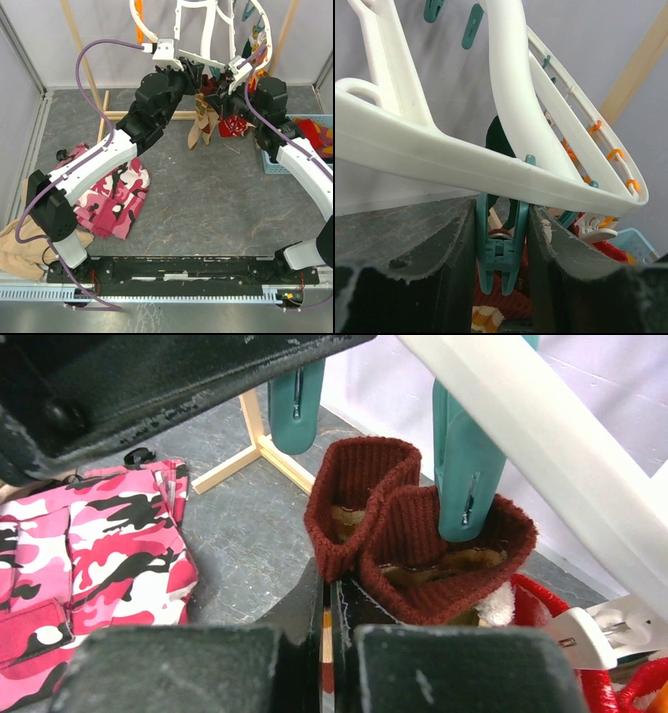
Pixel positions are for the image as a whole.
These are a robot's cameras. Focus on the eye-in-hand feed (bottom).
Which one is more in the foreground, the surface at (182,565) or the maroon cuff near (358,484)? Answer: The maroon cuff near (358,484).
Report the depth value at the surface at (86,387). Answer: 7.0 centimeters.
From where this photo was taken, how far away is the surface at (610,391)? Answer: 35.7 centimeters.
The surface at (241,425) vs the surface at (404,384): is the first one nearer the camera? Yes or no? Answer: No.
